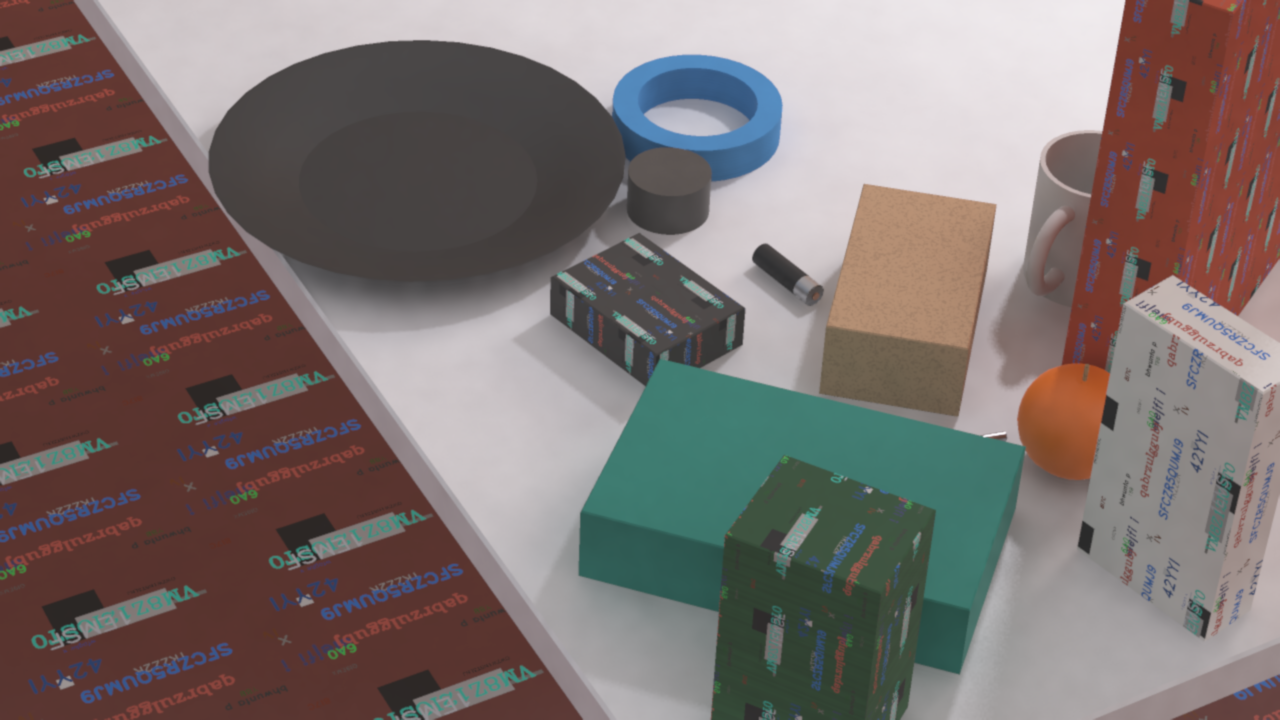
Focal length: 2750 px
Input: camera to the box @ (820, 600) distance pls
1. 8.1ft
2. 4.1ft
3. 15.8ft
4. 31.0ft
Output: 2.
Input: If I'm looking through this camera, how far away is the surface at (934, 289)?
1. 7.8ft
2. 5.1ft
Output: 2.
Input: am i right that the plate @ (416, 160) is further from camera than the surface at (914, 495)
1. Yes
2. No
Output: 1.
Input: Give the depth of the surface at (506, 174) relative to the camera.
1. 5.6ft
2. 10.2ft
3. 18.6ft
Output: 1.
